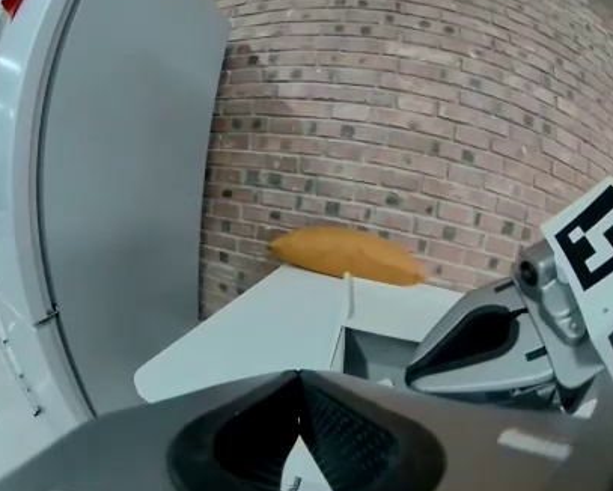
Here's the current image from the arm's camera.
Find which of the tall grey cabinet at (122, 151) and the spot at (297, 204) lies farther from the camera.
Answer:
spot at (297, 204)
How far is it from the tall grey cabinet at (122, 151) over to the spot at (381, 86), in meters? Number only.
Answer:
0.708
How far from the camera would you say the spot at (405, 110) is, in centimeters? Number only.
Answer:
60.3
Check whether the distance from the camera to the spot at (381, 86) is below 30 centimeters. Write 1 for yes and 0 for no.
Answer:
0
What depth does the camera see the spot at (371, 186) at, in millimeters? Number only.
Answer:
667
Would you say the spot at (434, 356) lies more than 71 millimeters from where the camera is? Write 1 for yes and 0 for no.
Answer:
1
